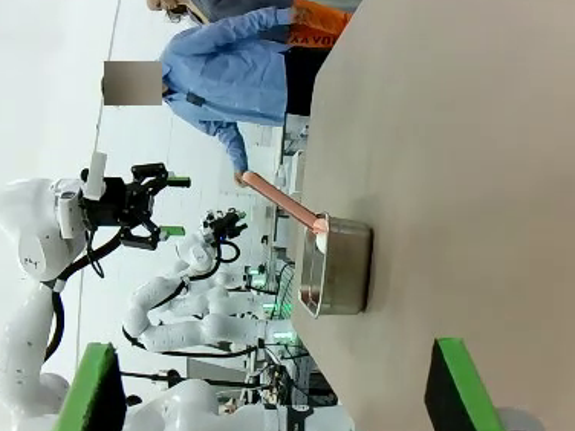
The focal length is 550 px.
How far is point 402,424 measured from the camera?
1.517ft

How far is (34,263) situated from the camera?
0.865 metres

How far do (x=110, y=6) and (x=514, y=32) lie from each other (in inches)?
194.92

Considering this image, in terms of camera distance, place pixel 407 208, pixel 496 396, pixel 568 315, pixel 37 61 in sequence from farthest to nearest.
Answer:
pixel 37 61
pixel 407 208
pixel 496 396
pixel 568 315

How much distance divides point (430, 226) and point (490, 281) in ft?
0.407

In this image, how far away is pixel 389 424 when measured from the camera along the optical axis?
49.6cm

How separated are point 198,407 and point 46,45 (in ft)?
14.101

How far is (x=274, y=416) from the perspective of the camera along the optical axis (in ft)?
3.553

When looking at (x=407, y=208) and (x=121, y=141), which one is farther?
(x=121, y=141)

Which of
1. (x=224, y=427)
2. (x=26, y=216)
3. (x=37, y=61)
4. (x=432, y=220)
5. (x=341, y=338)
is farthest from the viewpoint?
(x=37, y=61)

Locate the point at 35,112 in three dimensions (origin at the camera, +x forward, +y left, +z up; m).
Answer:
(4.419, 2.177, 0.888)

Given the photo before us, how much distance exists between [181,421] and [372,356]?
592 millimetres

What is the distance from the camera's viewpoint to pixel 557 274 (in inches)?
10.47

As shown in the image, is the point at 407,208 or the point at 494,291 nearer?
the point at 494,291

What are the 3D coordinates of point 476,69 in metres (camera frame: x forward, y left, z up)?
(0.394, -0.143, 0.110)

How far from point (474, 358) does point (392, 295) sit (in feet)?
0.675

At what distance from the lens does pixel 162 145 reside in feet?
15.874

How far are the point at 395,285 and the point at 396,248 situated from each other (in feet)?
0.124

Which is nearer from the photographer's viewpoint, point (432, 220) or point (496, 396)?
point (496, 396)

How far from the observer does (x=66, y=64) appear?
4499mm

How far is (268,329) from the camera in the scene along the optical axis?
7.560 feet

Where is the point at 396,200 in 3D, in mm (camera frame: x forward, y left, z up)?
(566, -113, 15)

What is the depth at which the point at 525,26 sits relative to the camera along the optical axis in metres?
0.318
